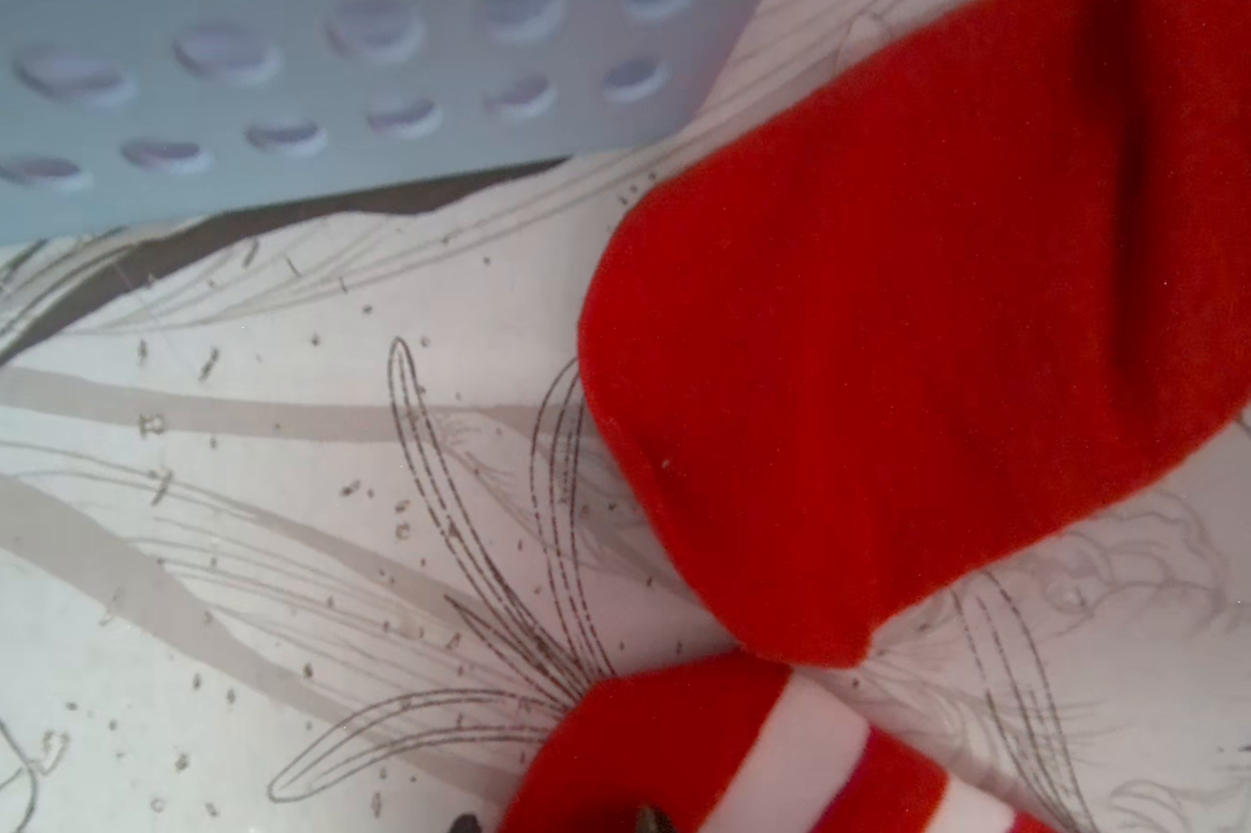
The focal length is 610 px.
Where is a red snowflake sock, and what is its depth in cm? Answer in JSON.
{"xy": [938, 313], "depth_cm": 9.8}
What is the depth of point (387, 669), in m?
0.10
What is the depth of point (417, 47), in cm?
6.6
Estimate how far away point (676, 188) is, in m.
0.10
